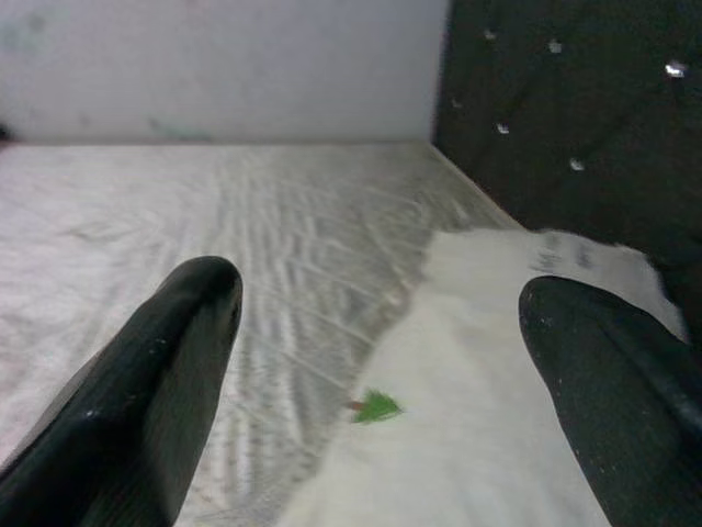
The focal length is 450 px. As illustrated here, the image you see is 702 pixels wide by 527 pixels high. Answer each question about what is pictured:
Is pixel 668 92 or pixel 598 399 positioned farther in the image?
pixel 668 92

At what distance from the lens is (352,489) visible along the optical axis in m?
0.329

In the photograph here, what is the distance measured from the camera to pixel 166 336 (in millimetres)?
69

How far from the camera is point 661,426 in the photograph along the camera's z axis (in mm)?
61

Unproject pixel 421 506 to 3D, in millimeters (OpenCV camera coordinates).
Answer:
(47, 167, 306)

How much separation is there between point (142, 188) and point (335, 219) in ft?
1.506

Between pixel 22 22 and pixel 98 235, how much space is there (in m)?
0.695

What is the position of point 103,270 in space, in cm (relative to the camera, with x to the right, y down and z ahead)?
(-41.5, 1.1, 74.2)

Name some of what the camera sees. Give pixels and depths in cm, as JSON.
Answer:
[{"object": "small green scrap", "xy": [375, 407], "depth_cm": 38.9}]

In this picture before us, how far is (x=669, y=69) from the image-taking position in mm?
593

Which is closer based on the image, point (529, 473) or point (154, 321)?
point (154, 321)

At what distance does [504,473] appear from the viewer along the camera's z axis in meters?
0.310

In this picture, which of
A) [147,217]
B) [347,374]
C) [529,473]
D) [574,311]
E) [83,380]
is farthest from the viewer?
[147,217]

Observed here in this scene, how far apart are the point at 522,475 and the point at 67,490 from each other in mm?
320

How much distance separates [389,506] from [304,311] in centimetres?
39.4

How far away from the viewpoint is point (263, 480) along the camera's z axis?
0.448 m

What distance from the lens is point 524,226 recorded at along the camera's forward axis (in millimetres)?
928

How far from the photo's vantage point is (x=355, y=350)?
616 millimetres
